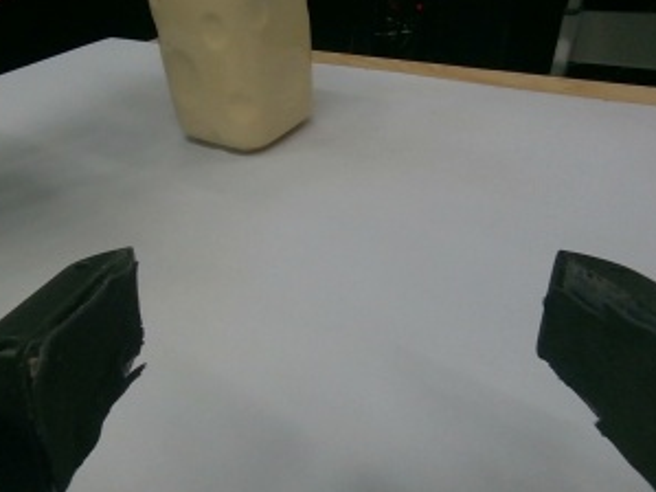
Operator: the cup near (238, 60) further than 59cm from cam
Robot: No
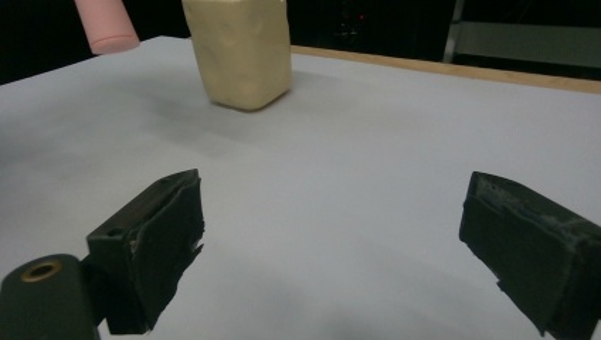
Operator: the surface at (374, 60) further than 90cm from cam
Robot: No
